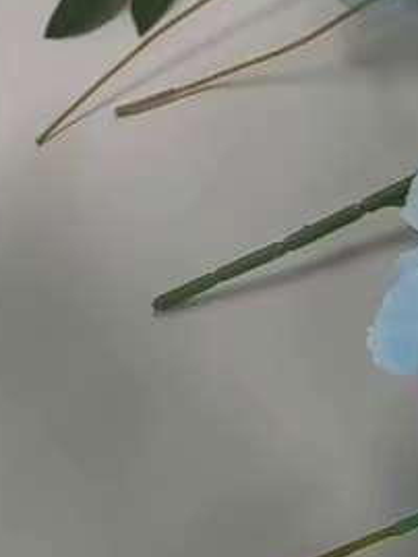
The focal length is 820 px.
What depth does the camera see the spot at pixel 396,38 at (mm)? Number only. 368
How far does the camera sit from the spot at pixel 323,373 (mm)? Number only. 293
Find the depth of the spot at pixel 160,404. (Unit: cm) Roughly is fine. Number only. 32
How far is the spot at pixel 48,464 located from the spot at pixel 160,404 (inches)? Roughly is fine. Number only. 2
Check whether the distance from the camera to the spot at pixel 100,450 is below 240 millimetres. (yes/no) no
